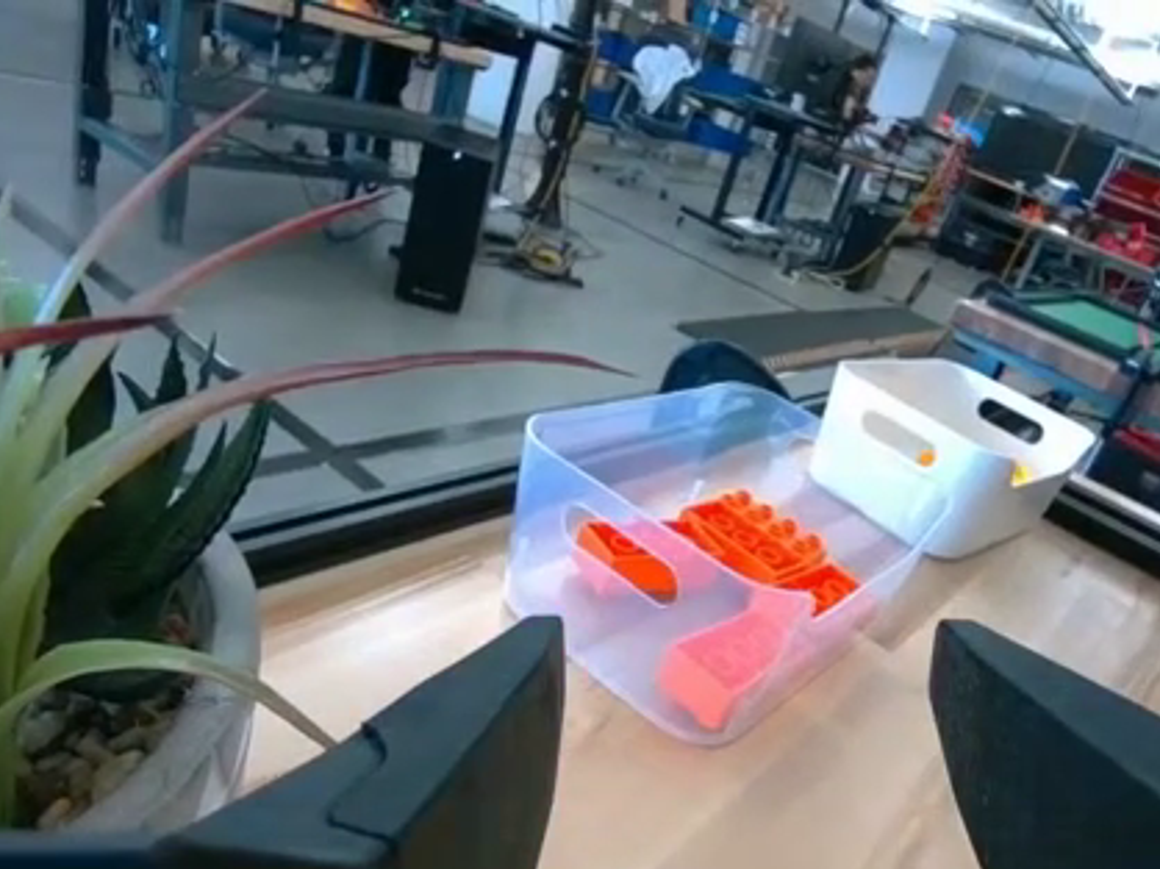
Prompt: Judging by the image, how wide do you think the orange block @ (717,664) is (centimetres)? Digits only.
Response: 2.9

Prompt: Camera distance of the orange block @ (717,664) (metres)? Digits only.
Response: 0.330

